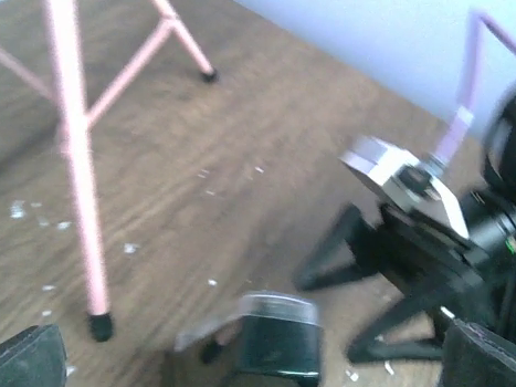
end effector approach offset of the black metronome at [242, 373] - 2.3 in
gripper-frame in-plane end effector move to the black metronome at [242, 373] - 0.2 in left, 2.8 in down
